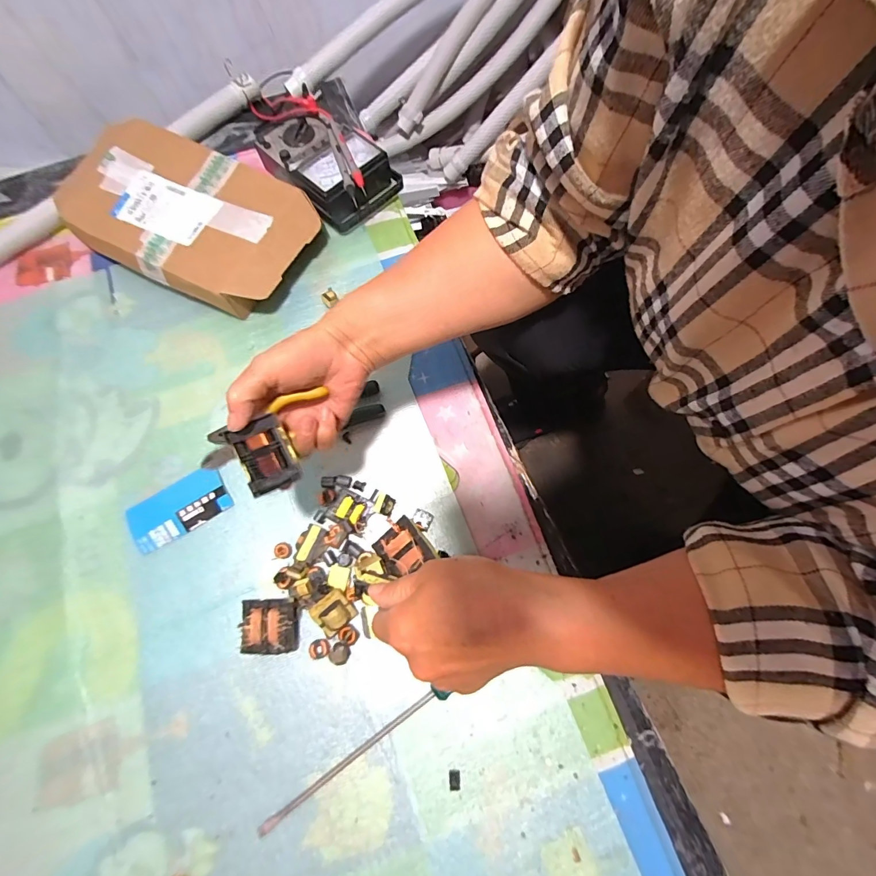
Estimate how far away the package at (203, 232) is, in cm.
54.7
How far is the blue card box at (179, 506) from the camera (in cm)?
46.4
